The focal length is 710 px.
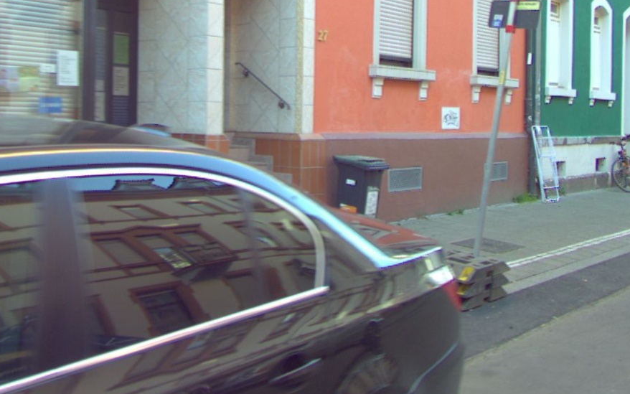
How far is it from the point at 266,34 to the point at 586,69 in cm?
914

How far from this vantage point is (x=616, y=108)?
17180 millimetres

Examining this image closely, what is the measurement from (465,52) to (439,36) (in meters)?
0.87

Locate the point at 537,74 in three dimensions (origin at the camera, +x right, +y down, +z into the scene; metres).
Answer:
(3.82, -2.13, 13.67)

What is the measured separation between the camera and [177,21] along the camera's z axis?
729 cm

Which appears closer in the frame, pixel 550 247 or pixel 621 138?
pixel 550 247

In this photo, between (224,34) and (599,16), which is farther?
(599,16)

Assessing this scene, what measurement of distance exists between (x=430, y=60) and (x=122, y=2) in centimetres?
501

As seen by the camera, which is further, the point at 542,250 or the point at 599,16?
the point at 599,16

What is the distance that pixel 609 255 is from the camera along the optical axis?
8873 millimetres

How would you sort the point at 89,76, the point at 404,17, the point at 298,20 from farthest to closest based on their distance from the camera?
the point at 404,17 → the point at 298,20 → the point at 89,76

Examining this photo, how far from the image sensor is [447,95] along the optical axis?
1118cm

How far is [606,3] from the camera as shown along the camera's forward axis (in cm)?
1667

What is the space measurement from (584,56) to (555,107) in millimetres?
1794

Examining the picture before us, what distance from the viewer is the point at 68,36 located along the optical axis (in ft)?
19.5

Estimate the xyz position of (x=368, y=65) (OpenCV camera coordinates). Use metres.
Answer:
(0.66, -1.64, 9.48)

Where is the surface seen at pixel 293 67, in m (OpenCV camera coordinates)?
(-0.27, -1.46, 8.44)

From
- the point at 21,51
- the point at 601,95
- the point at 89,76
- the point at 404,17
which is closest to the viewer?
the point at 21,51

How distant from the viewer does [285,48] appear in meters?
8.49

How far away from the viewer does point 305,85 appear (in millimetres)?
8488

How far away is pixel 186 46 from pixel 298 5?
1.71 m

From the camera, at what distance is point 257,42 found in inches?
344

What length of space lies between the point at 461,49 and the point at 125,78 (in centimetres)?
585
